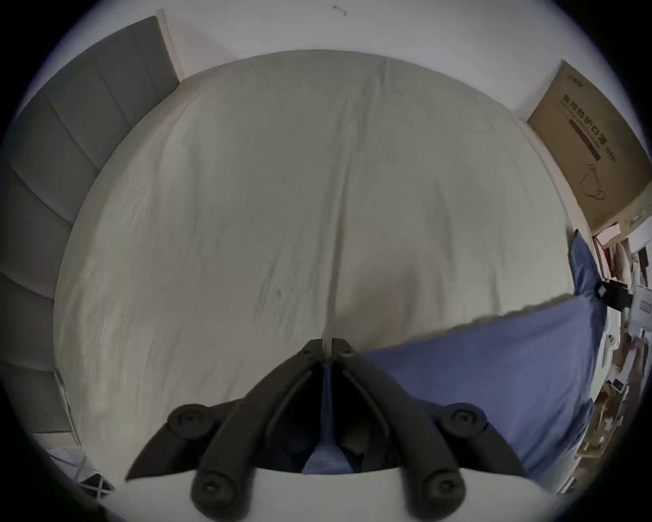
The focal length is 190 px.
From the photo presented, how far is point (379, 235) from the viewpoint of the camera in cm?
13.8

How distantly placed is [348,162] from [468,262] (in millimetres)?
136

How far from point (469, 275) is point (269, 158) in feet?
0.672

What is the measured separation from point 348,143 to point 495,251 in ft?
0.588

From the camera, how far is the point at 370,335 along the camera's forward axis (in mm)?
116

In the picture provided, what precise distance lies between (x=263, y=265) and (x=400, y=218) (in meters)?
0.110

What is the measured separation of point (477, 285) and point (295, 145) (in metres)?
0.210

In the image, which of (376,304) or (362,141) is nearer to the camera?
(376,304)

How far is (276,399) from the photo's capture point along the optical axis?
5.7 centimetres

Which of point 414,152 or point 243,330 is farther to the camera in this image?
point 414,152

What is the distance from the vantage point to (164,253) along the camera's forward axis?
129 mm

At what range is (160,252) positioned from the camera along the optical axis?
5.09 inches

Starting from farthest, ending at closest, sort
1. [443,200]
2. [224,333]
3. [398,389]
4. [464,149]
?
[464,149] > [443,200] > [224,333] > [398,389]

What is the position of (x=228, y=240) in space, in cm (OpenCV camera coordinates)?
(-7.4, -1.6, 13.4)

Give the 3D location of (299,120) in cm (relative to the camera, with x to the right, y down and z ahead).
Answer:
(-3.2, -16.5, 18.5)

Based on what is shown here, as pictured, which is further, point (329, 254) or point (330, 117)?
point (330, 117)

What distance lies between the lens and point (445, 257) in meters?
0.134

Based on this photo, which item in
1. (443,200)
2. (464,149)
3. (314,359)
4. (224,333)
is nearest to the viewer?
(314,359)

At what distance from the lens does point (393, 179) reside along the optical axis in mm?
156

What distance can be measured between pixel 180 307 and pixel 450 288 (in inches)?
8.08

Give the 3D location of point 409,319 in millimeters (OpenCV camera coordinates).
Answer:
(56, 39, 119)

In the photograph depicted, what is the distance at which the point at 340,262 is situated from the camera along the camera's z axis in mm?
130

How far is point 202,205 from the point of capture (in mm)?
144
